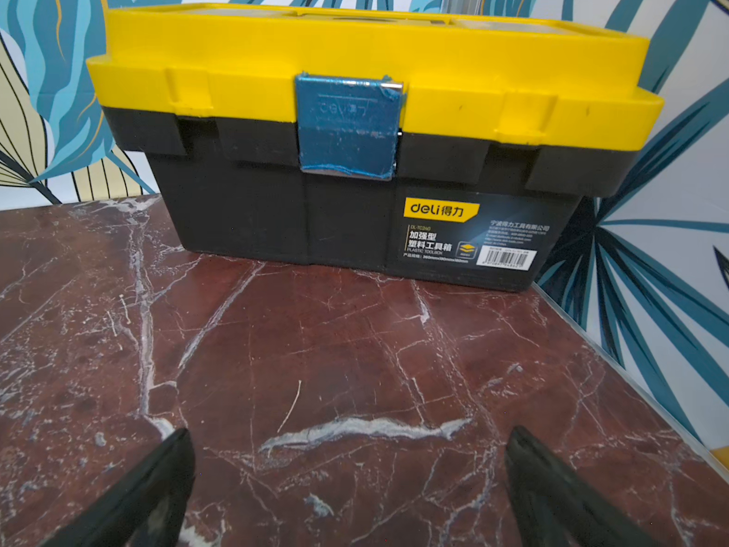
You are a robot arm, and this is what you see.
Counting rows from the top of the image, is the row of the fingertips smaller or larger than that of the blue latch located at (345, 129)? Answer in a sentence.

The row number is larger for the fingertips.

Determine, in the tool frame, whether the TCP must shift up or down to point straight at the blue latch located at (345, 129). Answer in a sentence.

To aim directly at the blue latch located at (345, 129), the end effector must shift, in its own frame, up.

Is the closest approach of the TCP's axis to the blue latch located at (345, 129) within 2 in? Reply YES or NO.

NO.

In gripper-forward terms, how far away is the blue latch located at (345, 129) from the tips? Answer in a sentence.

Moving straight along its axis, the tool tip reaches the level of the blue latch located at (345, 129) after 154 mm.

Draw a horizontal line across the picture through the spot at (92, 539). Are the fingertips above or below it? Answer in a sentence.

In the picture, the fingertips are above the spot at (92, 539).

